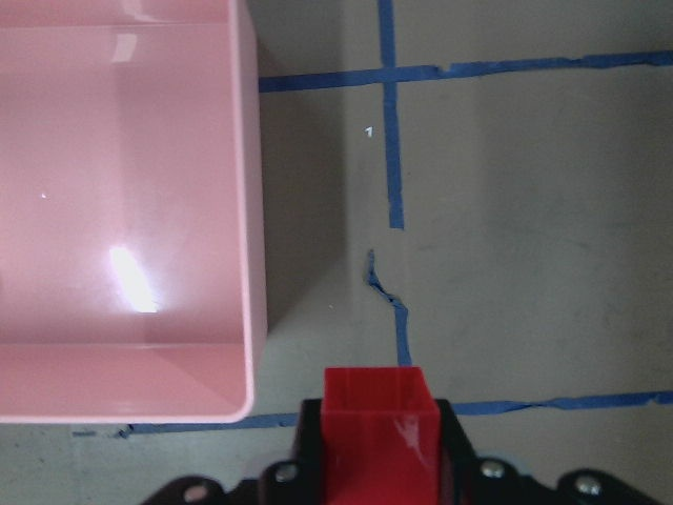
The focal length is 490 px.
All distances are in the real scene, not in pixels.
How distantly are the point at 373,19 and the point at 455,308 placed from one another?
0.21 meters

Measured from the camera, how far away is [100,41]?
32.7cm

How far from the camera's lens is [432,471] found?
13.2 cm

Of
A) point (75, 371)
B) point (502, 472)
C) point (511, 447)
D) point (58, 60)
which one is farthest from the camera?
point (511, 447)

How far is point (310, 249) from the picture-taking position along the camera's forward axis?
0.34 meters

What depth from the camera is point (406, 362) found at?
0.35 meters

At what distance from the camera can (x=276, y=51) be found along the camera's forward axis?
0.33m

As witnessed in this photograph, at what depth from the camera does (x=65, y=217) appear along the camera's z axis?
0.34 m

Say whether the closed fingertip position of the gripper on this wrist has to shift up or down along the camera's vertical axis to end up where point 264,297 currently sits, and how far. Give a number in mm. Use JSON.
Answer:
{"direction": "up", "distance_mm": 27}

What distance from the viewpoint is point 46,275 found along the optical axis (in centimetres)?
34.6

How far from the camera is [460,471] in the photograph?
0.384 feet

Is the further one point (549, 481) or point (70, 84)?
point (549, 481)

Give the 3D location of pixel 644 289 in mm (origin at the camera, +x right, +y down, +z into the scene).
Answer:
(214, 29, 344)

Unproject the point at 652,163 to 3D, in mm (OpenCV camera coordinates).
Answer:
(214, -59, 334)

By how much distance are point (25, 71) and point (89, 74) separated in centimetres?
4.4

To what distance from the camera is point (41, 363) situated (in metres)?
0.32

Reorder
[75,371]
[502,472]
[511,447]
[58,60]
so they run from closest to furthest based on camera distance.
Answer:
1. [502,472]
2. [75,371]
3. [58,60]
4. [511,447]

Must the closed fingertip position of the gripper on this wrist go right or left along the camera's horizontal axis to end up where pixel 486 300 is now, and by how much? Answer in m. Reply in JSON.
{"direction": "right", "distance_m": 0.091}

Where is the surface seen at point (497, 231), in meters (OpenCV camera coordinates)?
(0.109, -0.012, 0.341)

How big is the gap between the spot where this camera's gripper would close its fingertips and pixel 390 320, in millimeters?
190

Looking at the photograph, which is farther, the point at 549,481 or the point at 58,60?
the point at 549,481

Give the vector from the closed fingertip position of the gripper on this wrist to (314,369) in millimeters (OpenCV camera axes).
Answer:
(-31, 28, 194)

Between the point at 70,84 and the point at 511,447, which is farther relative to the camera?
the point at 511,447

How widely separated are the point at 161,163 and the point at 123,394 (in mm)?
153

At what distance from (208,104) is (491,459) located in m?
0.29

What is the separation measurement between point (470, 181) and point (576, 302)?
0.12m

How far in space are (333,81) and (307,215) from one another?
9.2 cm
